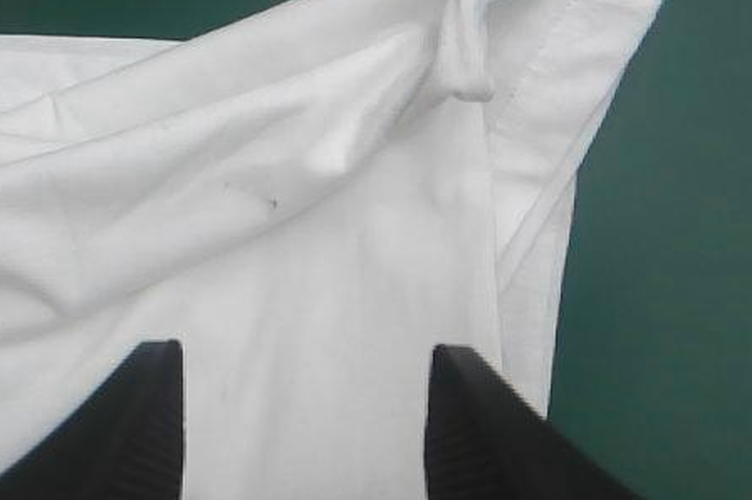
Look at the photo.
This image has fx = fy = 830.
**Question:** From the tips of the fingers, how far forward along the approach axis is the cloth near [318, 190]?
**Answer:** It's 14.9 cm.

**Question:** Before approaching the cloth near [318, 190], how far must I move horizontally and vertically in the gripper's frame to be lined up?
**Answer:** The gripper should go 0.6 cm to the right and 2.4 cm down.

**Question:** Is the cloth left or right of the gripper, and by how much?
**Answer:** Should be 0.6 cm to the right.

